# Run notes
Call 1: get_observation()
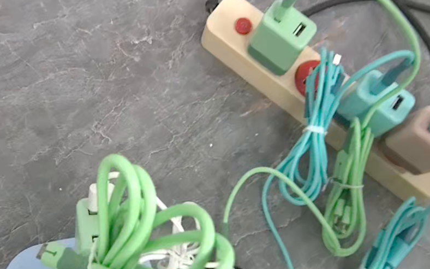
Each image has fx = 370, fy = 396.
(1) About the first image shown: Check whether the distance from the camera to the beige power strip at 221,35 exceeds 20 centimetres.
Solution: yes
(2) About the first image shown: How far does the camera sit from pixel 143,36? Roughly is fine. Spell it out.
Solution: thirty-seven centimetres
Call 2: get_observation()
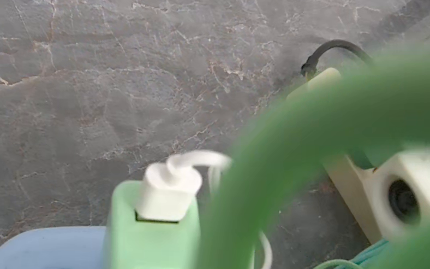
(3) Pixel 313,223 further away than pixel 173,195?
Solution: yes
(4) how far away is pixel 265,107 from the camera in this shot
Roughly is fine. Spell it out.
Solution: thirty-five centimetres
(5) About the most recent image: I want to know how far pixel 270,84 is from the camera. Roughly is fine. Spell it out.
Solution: thirty-seven centimetres
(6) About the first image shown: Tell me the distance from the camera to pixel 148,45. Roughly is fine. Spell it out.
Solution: thirty-seven centimetres
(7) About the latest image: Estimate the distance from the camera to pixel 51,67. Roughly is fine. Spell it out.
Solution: twenty-three centimetres
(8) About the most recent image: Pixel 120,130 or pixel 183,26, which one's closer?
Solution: pixel 120,130
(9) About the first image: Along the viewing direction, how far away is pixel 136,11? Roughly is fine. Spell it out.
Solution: thirty-eight centimetres
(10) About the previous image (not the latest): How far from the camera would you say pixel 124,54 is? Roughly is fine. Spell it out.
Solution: thirty-five centimetres
